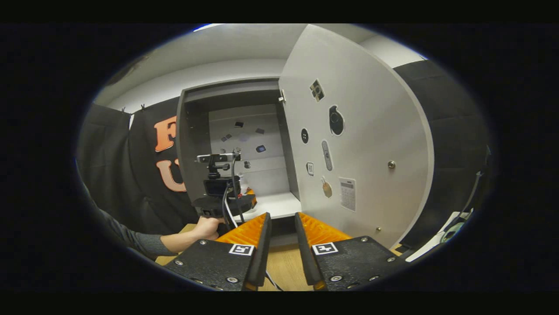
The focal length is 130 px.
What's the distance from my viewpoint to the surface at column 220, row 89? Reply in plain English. I'd say 37.1 cm.
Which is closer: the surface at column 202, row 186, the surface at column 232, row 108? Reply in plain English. The surface at column 202, row 186, it seems.
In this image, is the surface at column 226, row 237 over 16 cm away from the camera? no
